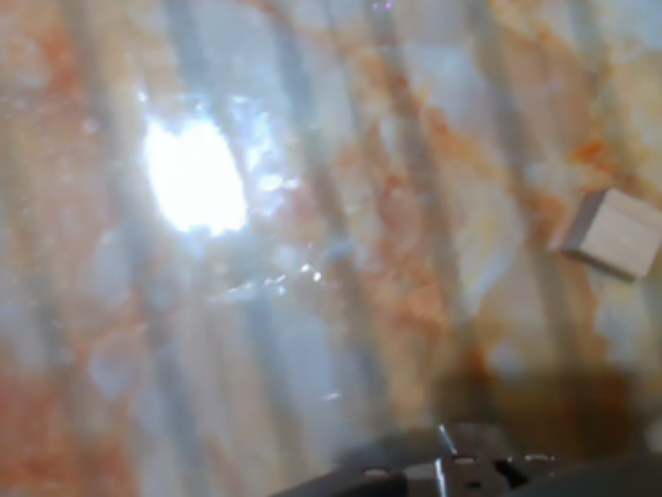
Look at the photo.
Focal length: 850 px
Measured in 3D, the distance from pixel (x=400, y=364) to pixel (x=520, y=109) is 5.1 inches.
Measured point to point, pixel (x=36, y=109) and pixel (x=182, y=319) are 4.6 inches apart.
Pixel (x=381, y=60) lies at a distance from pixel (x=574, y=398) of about 7.1 inches.
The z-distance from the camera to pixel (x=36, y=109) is 15.3 inches.
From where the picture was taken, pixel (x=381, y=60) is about 15.5 inches away.
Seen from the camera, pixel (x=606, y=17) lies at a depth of 15.5 inches.
